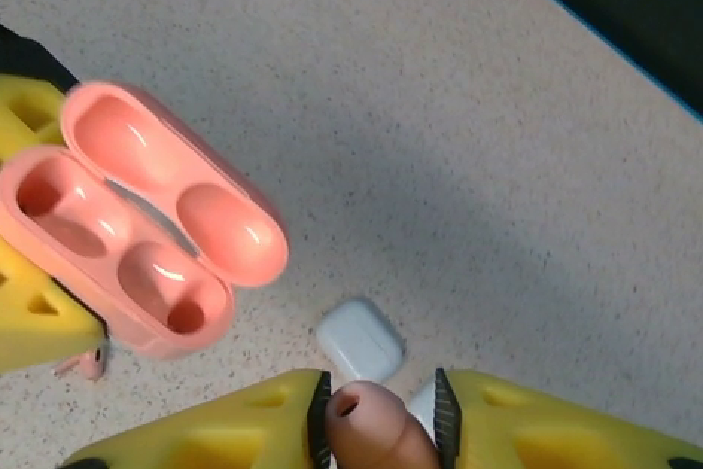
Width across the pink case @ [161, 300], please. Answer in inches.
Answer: roughly 2.1in
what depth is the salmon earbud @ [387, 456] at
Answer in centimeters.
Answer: roughly 8.0cm
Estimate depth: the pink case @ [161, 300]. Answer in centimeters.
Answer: roughly 13.6cm
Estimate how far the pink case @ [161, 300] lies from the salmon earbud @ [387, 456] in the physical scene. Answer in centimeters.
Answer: roughly 7.6cm
